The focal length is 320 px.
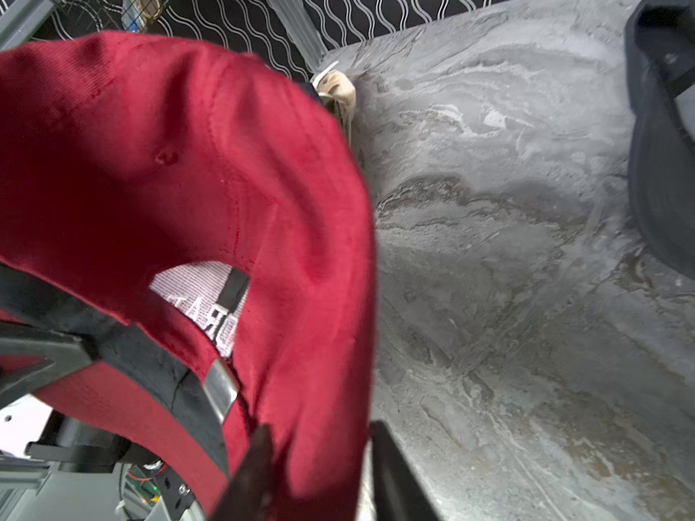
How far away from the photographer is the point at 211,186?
131 mm

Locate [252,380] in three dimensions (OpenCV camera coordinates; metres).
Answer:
(-0.036, 0.042, 0.115)

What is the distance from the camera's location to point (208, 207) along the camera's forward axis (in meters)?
0.136

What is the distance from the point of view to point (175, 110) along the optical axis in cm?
11.8

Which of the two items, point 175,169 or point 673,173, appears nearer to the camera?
point 175,169

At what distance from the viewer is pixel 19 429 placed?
11.92 inches

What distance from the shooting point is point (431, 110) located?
47.0 cm

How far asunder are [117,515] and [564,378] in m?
0.563

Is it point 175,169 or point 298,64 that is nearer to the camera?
point 175,169

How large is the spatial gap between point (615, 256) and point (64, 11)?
2.537 ft

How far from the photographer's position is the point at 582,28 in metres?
0.403

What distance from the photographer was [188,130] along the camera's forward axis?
0.120 m

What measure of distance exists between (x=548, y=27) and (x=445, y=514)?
53.1 centimetres

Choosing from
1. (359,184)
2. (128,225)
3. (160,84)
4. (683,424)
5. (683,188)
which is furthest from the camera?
(683,188)

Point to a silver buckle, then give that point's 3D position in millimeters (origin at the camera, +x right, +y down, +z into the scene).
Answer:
[221,386], at (-52, 48, 127)

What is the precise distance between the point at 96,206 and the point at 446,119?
0.429 m

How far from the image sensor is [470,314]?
311 mm

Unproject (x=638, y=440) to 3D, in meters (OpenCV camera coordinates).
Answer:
(0.189, 0.110, 0.222)
